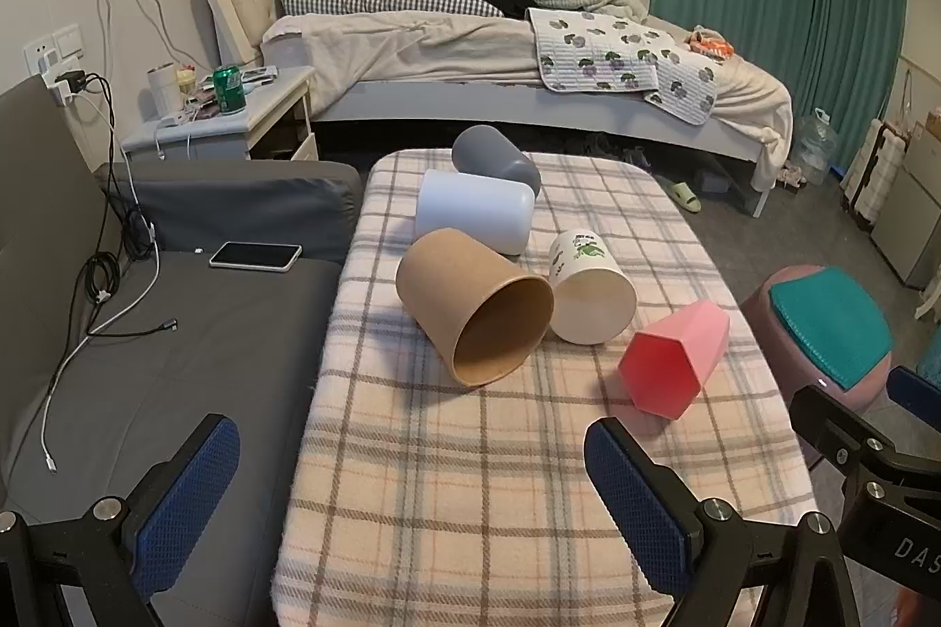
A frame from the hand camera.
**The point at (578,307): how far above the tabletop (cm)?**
3.6 centimeters.

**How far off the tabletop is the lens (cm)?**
25.1 centimeters.

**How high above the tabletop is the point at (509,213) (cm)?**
5.2 centimeters.

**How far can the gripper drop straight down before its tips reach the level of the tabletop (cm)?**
13.5 centimeters.

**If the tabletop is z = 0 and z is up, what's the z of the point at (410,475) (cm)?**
0.0 centimeters.

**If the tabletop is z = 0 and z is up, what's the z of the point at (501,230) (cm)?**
3.8 centimeters.

